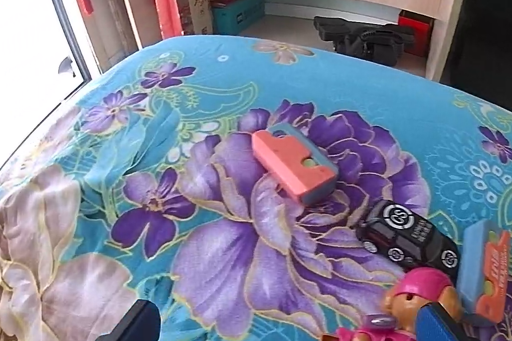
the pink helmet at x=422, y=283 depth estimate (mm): 147
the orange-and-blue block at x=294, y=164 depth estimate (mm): 214
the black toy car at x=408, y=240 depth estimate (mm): 172
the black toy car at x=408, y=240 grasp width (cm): 3.4
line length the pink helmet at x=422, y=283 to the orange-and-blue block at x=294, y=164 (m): 0.118
